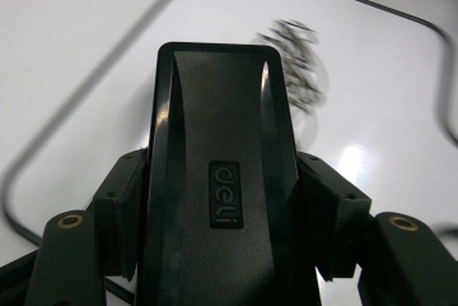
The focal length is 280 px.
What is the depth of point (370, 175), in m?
0.12
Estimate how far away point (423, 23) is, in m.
0.17
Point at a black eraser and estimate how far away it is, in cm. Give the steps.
Location: (219, 185)
Endpoints: (150, 173), (297, 173)
Apparent size = 297 − 150 = 147 px
Physical size ≈ 4.2 cm
Depth = focal length × physical size / apparent size = 280 × 4.2 / 147 = 8.0 cm
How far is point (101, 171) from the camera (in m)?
0.12
